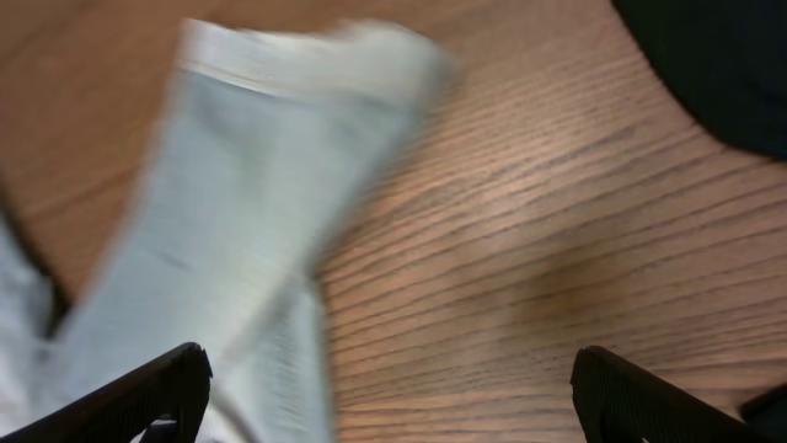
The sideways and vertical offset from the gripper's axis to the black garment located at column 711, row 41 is 0.150m to the right and 0.070m up.
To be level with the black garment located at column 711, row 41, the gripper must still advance 0.133m.
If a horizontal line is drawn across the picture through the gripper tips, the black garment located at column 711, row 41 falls above it.
